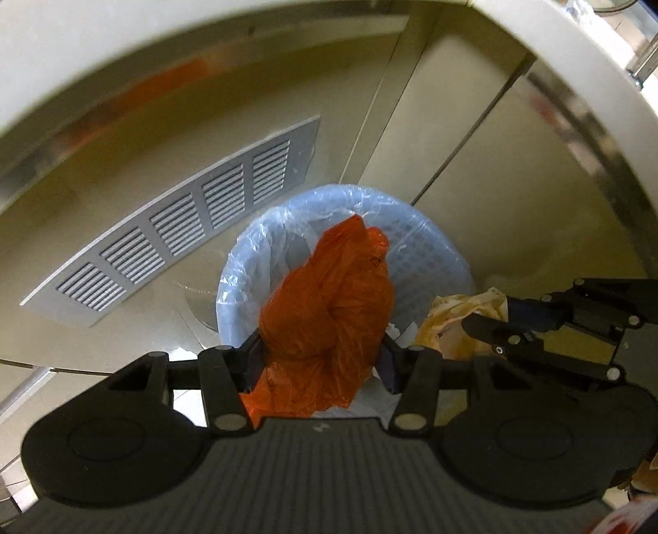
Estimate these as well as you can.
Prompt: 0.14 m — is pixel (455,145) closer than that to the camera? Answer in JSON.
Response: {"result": false}

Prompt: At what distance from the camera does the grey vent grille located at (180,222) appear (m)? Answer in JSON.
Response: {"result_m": 0.18}

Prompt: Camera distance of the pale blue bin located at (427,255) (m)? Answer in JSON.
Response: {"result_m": 0.31}

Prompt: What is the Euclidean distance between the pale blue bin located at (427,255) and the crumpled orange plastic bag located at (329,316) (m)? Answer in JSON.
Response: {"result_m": 0.21}

